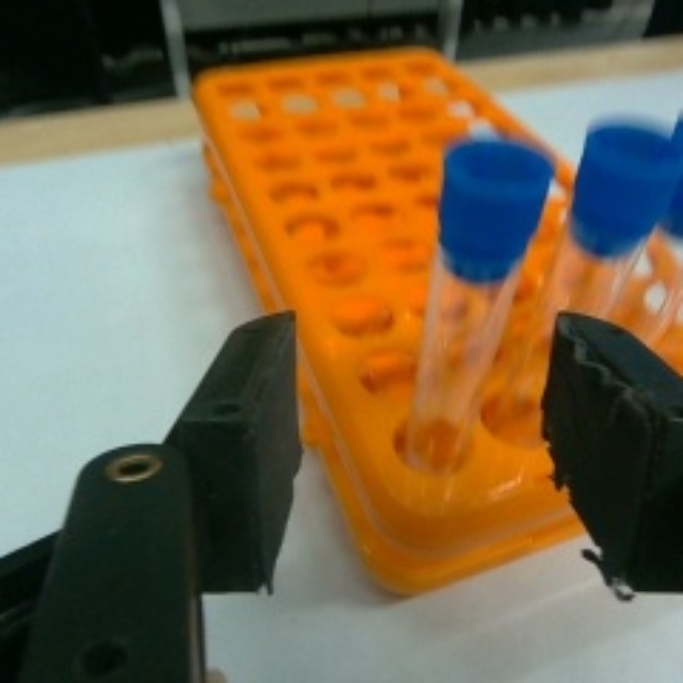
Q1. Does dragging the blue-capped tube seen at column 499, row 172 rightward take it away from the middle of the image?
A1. yes

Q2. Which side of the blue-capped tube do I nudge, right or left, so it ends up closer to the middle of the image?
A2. right

